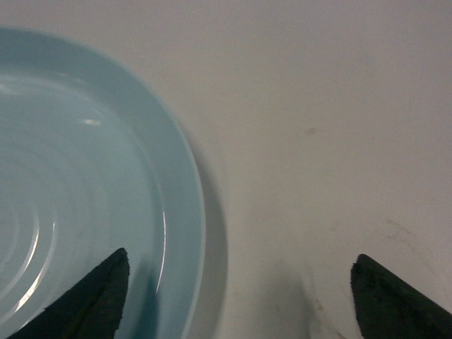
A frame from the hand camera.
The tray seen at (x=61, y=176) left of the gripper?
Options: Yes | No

Yes

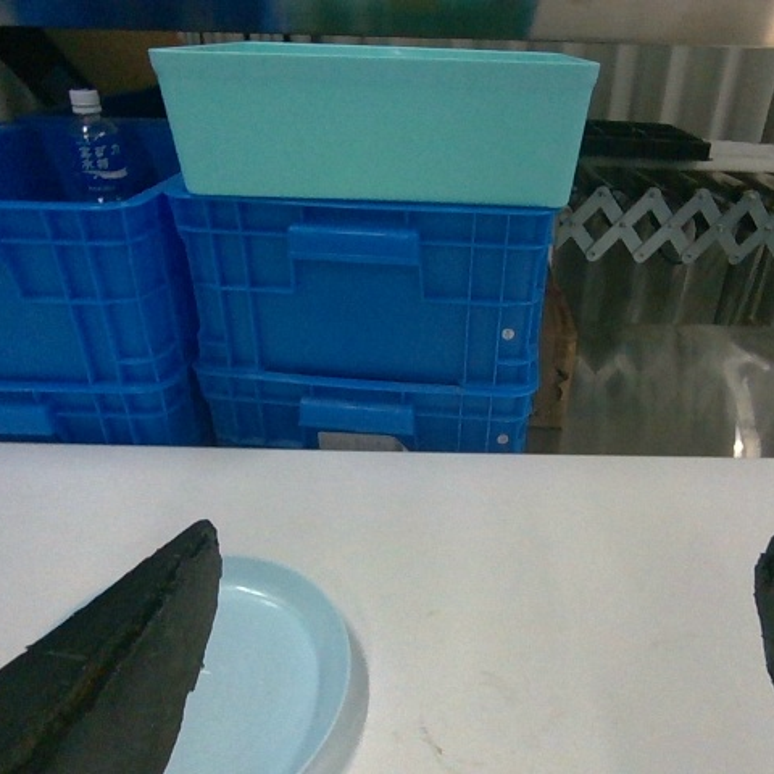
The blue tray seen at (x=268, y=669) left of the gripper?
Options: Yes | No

Yes

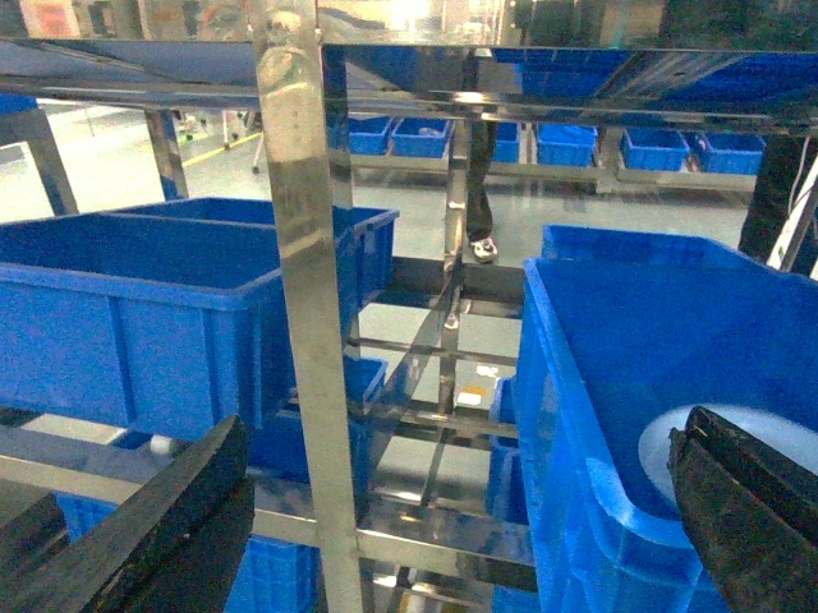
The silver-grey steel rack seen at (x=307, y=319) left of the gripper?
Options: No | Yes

Yes

